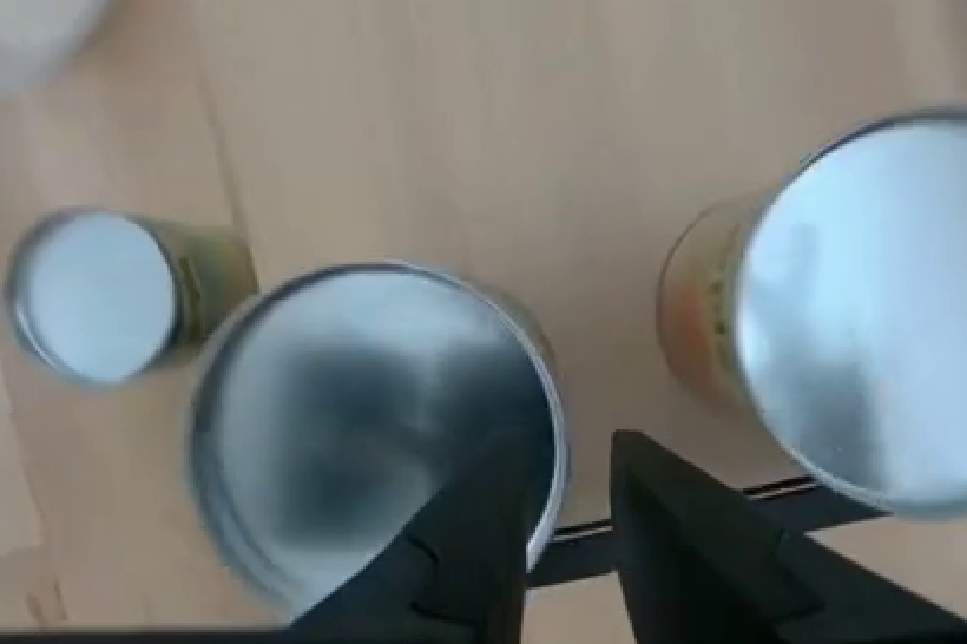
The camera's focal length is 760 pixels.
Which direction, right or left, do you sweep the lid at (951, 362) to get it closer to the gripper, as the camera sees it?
left
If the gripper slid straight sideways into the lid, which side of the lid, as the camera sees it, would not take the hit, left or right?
right
